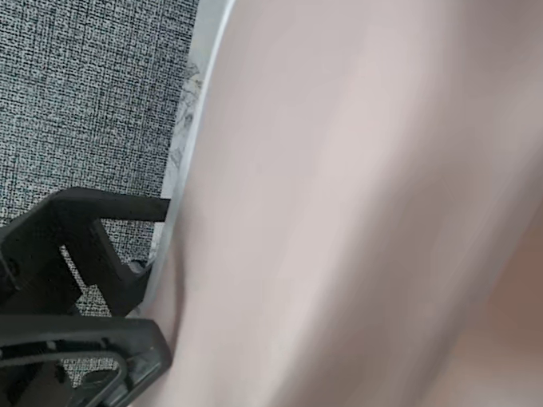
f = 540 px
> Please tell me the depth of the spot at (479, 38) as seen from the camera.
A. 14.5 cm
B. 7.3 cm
B. 7.3 cm
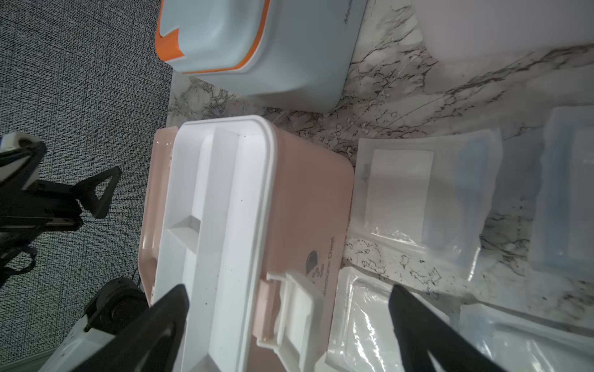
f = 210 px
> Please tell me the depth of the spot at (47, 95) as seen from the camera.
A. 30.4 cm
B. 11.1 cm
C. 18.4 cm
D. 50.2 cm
D. 50.2 cm
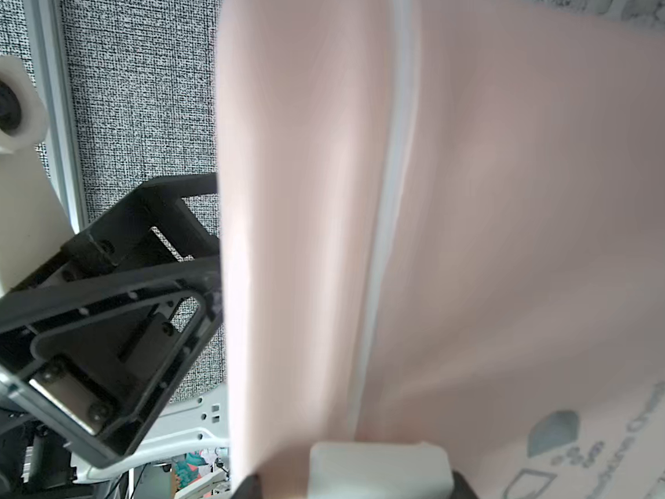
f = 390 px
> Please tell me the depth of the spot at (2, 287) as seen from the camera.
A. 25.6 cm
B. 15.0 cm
B. 15.0 cm
